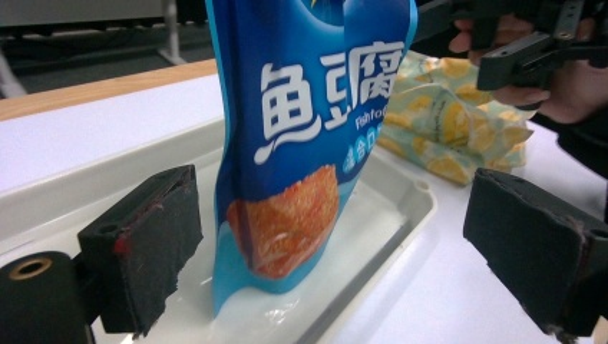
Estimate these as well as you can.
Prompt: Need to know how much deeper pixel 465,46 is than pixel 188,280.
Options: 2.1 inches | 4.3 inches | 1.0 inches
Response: 2.1 inches

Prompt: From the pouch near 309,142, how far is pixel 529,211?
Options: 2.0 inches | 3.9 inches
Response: 3.9 inches

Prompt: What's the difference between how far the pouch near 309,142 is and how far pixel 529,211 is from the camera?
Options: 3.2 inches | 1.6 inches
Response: 3.2 inches

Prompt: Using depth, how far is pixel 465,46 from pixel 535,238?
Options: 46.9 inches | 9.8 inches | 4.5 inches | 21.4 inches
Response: 9.8 inches

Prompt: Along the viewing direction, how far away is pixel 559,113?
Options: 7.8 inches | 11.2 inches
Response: 11.2 inches

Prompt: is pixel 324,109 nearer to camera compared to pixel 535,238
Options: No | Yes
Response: No

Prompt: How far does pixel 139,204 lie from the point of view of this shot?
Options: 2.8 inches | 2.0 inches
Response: 2.8 inches

